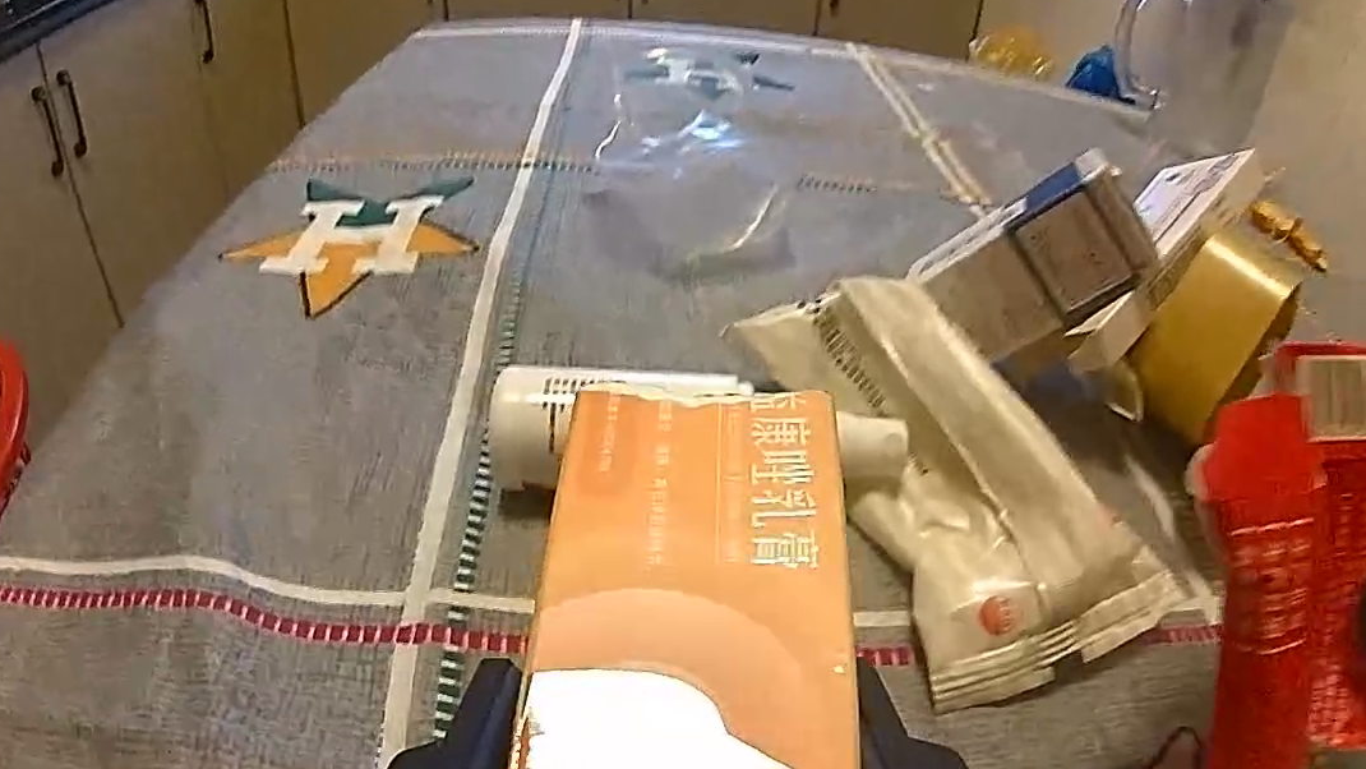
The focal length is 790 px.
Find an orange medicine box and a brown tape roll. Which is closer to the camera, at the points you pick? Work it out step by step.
Orange medicine box: at (697, 547), depth ≈ 11.6 cm
Brown tape roll: at (1213, 328), depth ≈ 18.6 cm
Compare the depths: 11.6 < 18.6
Closer: orange medicine box
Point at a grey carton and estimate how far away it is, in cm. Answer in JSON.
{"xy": [1052, 252], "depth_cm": 19.8}
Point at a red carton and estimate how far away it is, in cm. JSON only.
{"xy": [1309, 556], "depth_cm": 9.3}
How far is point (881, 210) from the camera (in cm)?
32.4
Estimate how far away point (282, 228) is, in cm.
27.7
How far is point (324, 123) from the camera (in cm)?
35.8
